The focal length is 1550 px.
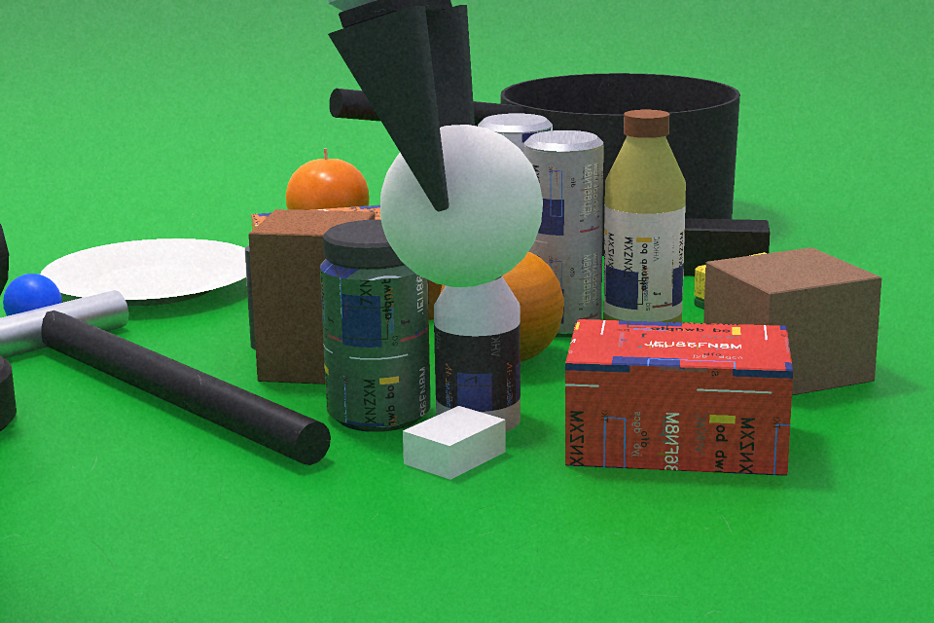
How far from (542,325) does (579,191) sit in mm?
103

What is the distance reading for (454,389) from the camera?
888mm

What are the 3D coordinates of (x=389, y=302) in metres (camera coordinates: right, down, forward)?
(-0.044, -0.005, 0.872)

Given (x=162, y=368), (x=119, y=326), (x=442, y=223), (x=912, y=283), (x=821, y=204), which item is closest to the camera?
(x=442, y=223)

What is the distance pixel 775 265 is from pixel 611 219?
4.64 inches

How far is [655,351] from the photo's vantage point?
0.844 meters

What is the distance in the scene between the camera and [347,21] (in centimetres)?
56.7

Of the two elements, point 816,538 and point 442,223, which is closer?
point 442,223

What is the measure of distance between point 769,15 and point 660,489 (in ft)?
6.437

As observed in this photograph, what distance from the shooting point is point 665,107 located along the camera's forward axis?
54.58 inches

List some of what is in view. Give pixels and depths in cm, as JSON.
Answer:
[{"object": "box", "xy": [678, 396], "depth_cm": 82.8}]

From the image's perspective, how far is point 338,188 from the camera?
4.191 ft

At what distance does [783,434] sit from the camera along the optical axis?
2.708ft

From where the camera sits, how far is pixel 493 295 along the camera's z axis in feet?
2.874

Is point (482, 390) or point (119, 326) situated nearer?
point (482, 390)

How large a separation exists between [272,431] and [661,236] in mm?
309

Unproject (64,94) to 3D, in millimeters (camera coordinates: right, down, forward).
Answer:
(-519, -279, 1998)

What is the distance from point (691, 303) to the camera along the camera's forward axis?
1.124 meters
